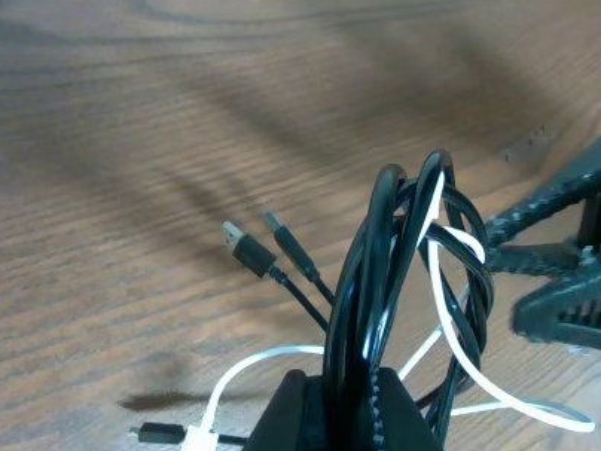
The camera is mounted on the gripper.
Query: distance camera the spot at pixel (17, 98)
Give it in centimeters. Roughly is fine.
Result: 30
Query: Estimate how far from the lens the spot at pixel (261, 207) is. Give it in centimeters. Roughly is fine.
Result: 34
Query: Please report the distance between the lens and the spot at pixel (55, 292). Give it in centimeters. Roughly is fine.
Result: 28
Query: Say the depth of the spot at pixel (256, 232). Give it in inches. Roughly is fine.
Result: 13
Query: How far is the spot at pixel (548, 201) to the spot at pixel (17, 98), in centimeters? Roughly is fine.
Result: 30
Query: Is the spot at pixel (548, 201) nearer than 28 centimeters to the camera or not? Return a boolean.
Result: true
